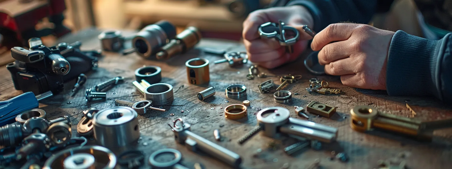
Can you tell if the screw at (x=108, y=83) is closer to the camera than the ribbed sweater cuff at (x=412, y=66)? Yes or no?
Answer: No
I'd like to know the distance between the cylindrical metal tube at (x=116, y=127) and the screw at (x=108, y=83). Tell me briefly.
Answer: ~209 millimeters
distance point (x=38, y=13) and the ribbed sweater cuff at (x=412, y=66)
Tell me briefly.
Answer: Looks like 751 millimeters.
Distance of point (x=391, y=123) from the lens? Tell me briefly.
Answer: Estimated at 578 millimeters.
